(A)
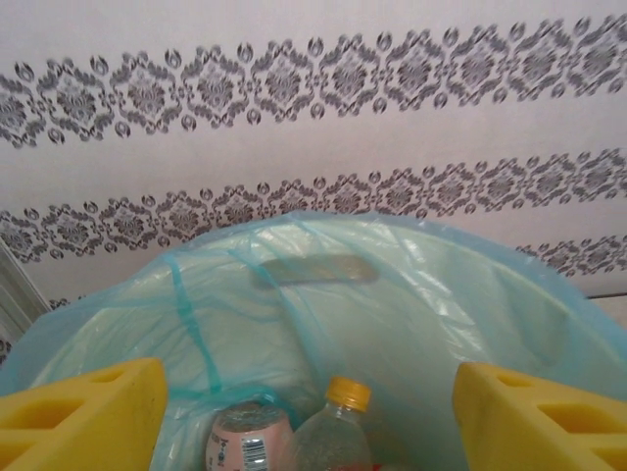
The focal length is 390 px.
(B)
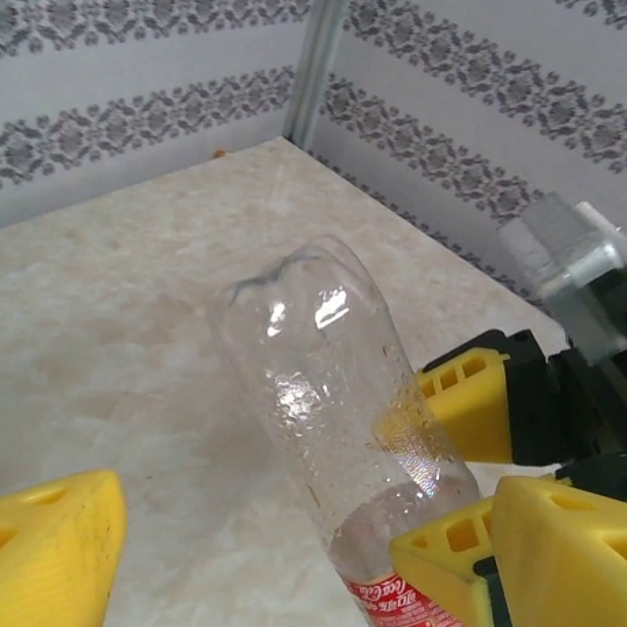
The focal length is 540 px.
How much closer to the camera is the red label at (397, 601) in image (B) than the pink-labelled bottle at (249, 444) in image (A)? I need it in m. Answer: 0.084m
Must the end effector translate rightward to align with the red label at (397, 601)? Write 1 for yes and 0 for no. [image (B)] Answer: 1
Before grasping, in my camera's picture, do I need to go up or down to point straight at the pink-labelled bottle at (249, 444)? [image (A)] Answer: Down
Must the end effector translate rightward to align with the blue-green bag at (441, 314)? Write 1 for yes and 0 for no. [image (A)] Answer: 1
